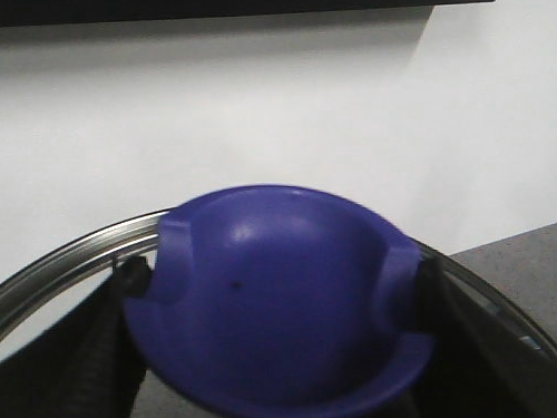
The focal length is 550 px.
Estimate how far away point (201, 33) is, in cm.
40.1
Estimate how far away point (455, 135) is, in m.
0.56
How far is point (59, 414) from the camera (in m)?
0.08
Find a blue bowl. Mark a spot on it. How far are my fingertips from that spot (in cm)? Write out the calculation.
Where the fingertips would meet: pixel (280, 298), depth ~ 11.6 cm
Blue bowl: pixel (273, 313), depth ~ 10.9 cm
Forward = object depth - fingertip depth = 10.9 - 11.6 = -0.7 cm
Right of the fingertips ~ -0.1 cm
Down from the fingertips ~ 0.1 cm
Straight-line distance = sqrt(forward**2 + right**2 + down**2) = sqrt((-0.7)**2 + (-0.1)**2 + 0.1**2) = 0.7 cm
